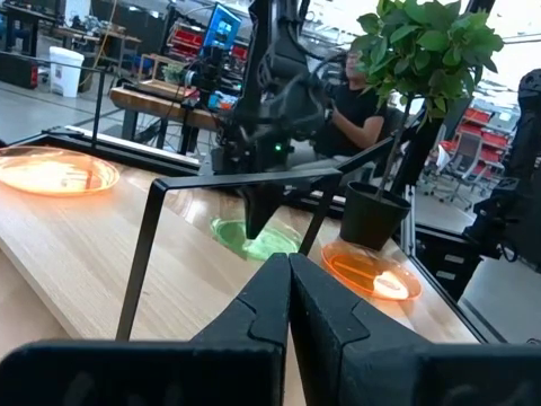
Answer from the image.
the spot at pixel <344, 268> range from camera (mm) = 568
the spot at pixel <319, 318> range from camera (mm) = 70
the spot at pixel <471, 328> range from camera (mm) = 510
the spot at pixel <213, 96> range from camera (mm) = 1830
